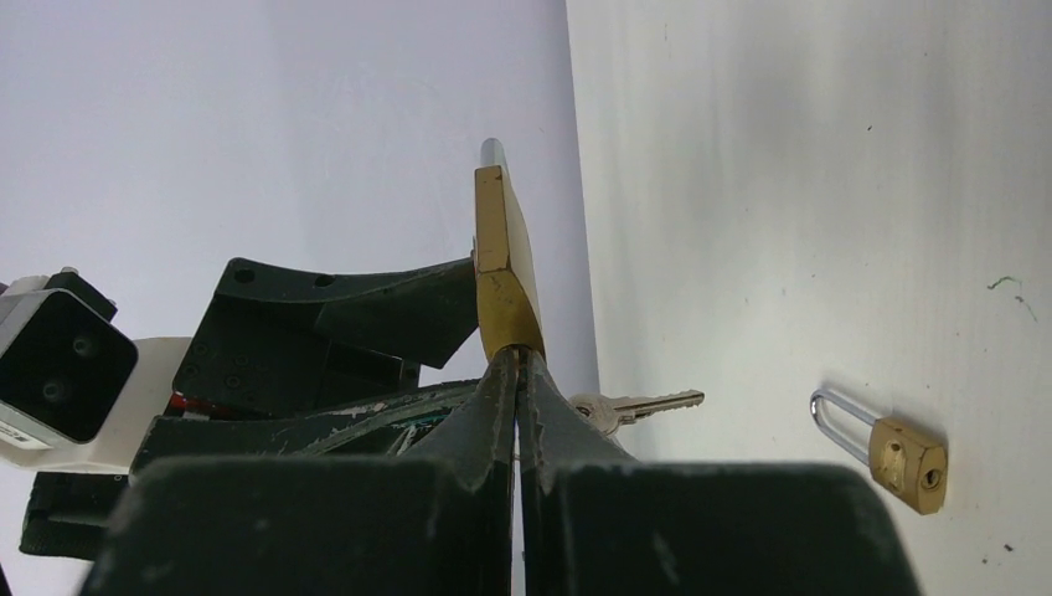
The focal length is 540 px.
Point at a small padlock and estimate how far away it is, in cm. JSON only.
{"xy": [903, 456], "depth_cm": 21.2}
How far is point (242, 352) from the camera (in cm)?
21.1
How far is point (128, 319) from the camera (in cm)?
75.3
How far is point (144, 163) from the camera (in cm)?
71.5
